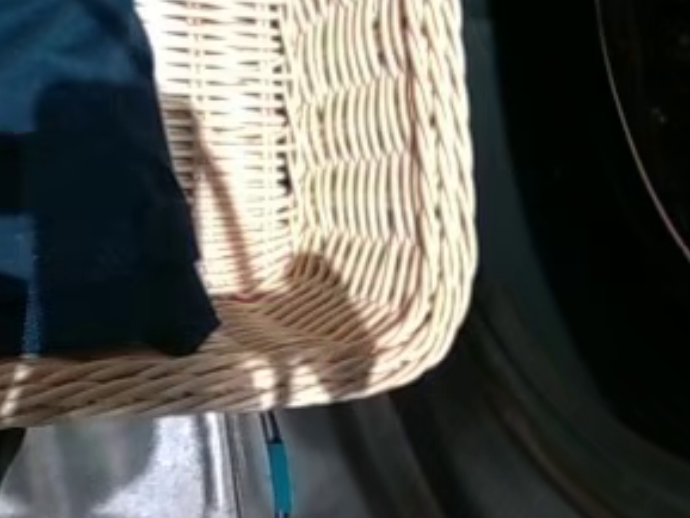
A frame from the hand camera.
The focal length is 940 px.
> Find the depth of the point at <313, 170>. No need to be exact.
31cm
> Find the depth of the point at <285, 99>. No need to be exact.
30cm
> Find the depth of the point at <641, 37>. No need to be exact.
33cm
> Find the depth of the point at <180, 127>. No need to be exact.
29cm
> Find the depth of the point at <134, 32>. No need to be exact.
28cm
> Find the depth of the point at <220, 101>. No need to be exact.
30cm
